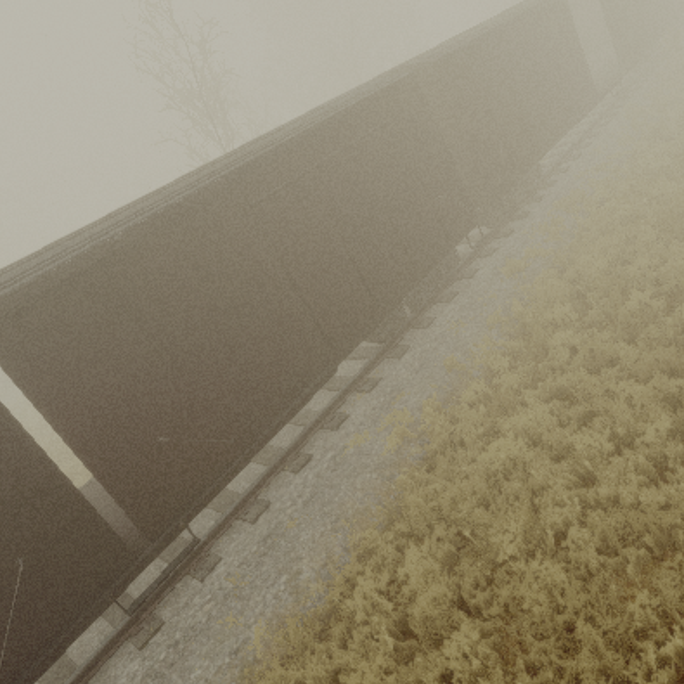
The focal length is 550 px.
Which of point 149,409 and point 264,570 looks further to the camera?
point 264,570

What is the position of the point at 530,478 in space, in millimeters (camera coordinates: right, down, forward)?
(2505, 1774, 7286)

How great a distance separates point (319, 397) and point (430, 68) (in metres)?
7.72

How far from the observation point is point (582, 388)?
833cm

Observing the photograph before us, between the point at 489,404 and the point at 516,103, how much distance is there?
29.8ft

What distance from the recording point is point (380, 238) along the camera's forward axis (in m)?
10.5

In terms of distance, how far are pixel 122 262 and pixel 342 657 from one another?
18.1 feet

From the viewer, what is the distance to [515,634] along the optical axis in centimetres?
608

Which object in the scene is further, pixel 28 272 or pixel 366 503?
pixel 366 503

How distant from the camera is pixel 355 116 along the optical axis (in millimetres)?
10118

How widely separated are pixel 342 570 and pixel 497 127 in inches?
423

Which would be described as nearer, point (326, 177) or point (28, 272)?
point (28, 272)

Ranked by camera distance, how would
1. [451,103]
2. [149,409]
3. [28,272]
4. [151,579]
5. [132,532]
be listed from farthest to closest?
[451,103] → [151,579] → [132,532] → [149,409] → [28,272]

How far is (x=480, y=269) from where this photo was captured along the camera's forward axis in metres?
13.1

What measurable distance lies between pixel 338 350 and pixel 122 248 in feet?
12.7

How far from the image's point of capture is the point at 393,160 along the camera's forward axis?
10.8m

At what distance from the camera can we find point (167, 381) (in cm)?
786

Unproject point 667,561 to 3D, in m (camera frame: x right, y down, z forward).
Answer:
(3.26, 2.17, 5.45)

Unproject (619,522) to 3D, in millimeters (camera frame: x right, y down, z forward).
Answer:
(3189, 2044, 6283)

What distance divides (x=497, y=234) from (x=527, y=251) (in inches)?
74.7

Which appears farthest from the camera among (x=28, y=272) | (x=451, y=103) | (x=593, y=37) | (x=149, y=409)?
(x=593, y=37)

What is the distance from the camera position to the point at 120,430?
7489 mm

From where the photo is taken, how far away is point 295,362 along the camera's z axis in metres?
9.20
